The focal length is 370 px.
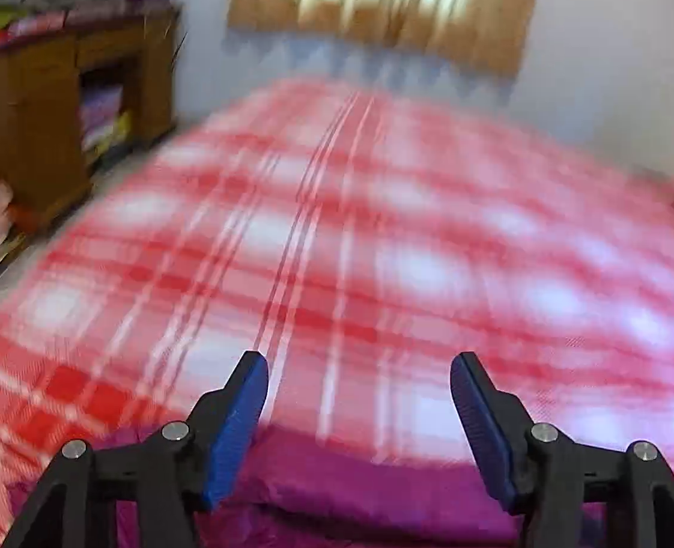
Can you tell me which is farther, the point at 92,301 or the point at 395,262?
the point at 395,262

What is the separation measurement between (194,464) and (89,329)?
24.1 centimetres

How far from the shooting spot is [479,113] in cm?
174.8

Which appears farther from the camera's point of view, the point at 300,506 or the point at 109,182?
the point at 109,182

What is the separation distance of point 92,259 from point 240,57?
184.5 cm

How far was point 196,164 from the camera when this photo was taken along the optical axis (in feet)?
1.558

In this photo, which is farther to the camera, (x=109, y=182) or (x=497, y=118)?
(x=497, y=118)

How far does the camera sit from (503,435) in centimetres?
7.4

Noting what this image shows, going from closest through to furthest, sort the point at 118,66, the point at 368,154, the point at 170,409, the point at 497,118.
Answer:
the point at 170,409
the point at 368,154
the point at 118,66
the point at 497,118

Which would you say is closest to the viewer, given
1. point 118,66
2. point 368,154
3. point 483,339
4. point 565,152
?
point 483,339

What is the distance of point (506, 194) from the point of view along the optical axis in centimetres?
58.1

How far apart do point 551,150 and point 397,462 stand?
43.09 inches

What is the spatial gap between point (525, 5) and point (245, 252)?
6.283ft

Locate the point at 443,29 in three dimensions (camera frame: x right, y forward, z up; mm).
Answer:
(504, 1469, 1194)

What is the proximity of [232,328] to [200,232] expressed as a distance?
0.433 ft

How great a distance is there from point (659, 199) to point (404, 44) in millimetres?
1337

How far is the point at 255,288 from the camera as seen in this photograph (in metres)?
0.315

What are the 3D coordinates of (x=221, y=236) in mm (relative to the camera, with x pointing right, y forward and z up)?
(-117, 363, 37)

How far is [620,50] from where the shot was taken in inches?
51.21

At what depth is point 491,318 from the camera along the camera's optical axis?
0.336 m

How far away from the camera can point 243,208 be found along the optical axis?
1.339 feet

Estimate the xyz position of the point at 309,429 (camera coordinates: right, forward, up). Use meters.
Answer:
(-0.019, 0.225, -0.101)

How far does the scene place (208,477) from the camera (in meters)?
0.065
